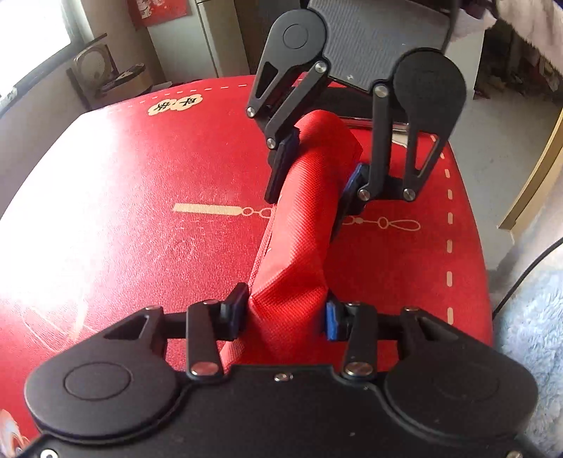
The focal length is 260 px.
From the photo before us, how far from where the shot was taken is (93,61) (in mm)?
1031

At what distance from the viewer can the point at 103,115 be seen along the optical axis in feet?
1.358

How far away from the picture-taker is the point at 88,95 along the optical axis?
1.103 m

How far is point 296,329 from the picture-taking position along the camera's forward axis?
0.120 m

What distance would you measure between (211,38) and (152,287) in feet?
5.639

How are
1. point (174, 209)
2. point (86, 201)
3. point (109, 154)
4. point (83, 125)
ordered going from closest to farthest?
point (174, 209) < point (86, 201) < point (109, 154) < point (83, 125)

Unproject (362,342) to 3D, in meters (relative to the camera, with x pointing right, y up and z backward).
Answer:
(0.025, -0.035, -0.074)

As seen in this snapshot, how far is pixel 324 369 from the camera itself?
60 millimetres

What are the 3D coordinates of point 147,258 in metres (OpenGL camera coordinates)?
(-0.105, -0.022, -0.185)

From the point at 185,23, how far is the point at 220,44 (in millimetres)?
286

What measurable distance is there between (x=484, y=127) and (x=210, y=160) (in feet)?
6.416

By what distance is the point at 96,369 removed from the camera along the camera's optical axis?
0.048m

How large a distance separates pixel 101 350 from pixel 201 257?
12.5cm

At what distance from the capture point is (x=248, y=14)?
1542mm

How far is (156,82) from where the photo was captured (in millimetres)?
1522

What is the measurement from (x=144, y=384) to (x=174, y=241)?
0.154 metres

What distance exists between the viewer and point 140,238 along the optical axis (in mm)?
199

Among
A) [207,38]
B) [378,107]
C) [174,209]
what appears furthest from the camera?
[207,38]

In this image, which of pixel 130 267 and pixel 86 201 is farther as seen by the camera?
pixel 86 201

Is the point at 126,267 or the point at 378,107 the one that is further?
the point at 126,267

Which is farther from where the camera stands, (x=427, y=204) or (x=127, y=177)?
(x=127, y=177)

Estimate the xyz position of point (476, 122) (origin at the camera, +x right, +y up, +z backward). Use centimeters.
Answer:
(137.1, 75.2, -136.5)

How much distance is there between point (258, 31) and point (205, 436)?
2.355 metres
